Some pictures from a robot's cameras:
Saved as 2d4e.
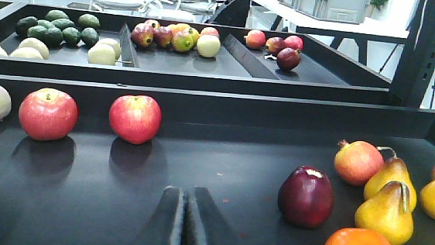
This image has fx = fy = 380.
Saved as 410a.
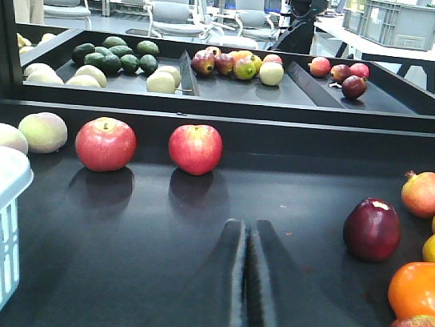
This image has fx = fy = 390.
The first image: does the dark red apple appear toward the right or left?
right
